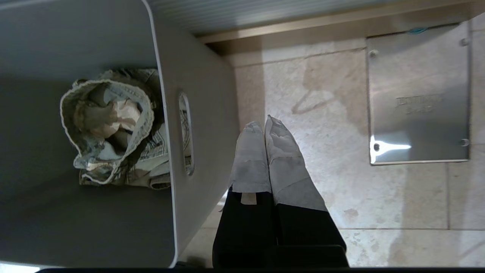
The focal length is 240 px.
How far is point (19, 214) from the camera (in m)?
0.38
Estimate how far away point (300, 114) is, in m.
0.47
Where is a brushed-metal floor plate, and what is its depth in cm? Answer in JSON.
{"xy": [418, 95], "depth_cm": 42.1}
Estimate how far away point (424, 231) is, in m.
0.45
